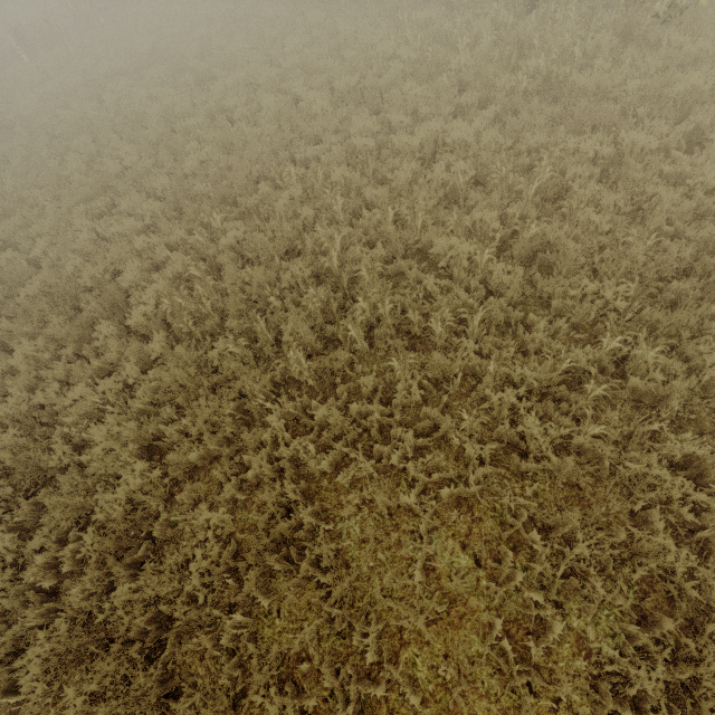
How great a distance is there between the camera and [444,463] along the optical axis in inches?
164

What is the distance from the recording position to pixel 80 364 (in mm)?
6508

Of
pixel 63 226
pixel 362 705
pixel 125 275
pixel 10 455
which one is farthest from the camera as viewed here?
pixel 63 226

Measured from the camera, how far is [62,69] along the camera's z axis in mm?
18281

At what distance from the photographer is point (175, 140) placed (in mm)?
10078

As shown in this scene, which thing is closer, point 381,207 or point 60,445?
point 60,445

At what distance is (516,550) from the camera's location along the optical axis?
371 centimetres

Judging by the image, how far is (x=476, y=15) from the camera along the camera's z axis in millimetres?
9969

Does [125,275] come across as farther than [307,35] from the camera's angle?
No

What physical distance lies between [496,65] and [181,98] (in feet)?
33.5

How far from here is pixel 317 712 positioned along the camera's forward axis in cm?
341

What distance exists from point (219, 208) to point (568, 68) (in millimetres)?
7379

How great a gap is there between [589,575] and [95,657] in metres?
5.35

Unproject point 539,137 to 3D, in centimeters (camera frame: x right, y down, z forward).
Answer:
(332, -401, 654)

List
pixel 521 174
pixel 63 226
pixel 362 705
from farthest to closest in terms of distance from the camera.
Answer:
1. pixel 63 226
2. pixel 521 174
3. pixel 362 705

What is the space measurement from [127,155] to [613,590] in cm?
1402

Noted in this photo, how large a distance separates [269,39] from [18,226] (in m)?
10.0

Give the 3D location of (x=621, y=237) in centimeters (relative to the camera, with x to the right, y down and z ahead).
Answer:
(365, -166, 494)

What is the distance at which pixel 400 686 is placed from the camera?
125 inches

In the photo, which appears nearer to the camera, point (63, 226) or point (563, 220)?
point (563, 220)

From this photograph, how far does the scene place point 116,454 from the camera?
16.7 feet

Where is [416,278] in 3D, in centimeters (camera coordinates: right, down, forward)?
(97, -130, 591)
